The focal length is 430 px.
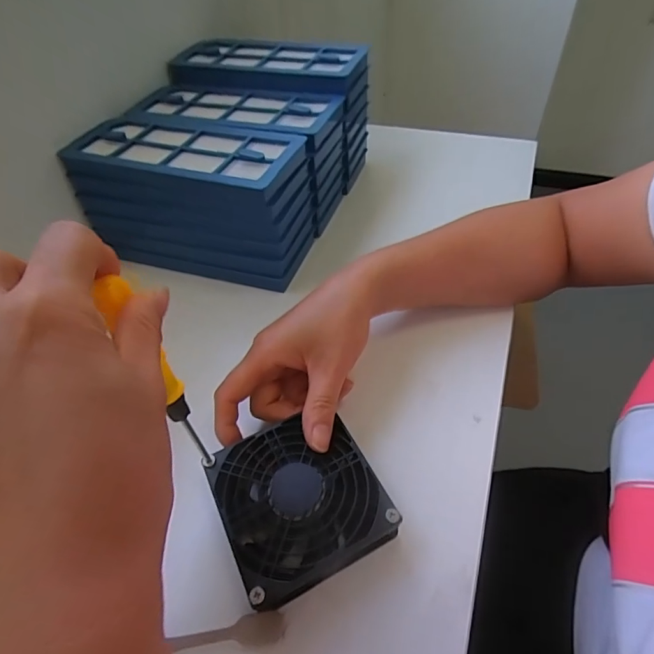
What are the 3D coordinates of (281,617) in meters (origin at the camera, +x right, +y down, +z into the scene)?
(-0.025, 0.158, 0.236)

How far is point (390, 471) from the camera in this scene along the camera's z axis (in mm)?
297

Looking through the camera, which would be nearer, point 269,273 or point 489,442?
point 489,442

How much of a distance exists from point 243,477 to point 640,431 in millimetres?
238

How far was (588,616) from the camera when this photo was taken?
0.351 meters

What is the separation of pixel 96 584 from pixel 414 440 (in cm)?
23.7

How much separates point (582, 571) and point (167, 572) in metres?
0.349

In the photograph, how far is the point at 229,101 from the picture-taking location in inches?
18.32

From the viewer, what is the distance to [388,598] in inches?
9.66

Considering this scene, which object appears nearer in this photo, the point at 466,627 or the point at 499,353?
the point at 466,627

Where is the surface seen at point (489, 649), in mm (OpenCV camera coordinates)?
(152, 302, 406)

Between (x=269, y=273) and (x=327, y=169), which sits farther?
(x=327, y=169)

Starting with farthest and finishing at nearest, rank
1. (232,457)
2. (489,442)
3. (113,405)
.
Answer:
(489,442)
(232,457)
(113,405)

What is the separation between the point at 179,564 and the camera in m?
0.267

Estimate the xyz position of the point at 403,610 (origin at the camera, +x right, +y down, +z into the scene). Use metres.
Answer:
(0.043, 0.158, 0.242)

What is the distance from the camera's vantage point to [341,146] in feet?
1.567

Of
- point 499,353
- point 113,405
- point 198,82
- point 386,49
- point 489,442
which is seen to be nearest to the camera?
point 113,405

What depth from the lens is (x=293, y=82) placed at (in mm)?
442

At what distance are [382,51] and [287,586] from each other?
1.446 meters

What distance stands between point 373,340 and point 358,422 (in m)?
0.073

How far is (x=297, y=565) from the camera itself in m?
0.233

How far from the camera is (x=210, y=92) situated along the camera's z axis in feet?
1.547

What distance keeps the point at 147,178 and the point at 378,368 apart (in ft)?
0.816
